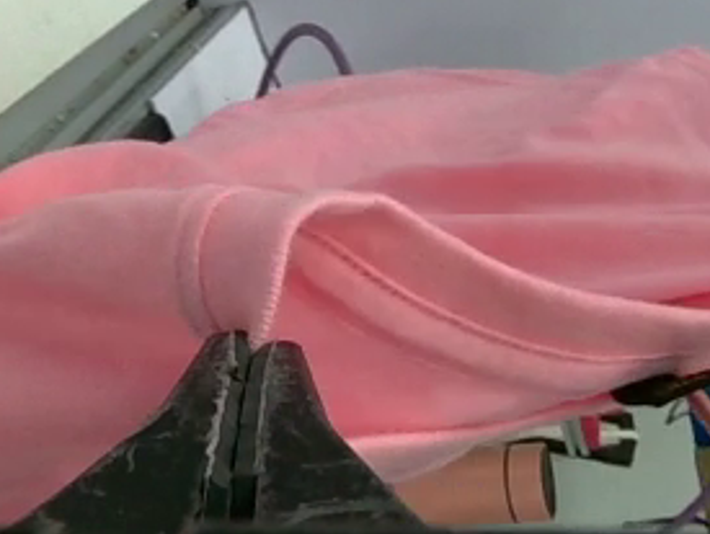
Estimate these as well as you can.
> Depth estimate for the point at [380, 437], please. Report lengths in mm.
roughly 183 millimeters
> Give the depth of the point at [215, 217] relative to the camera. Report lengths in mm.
roughly 163 millimeters
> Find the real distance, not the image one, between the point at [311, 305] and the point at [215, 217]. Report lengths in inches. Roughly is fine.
roughly 1 inch
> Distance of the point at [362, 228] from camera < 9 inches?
yes
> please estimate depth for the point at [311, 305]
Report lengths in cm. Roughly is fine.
roughly 18 centimeters
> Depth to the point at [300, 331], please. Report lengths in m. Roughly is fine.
roughly 0.18 meters
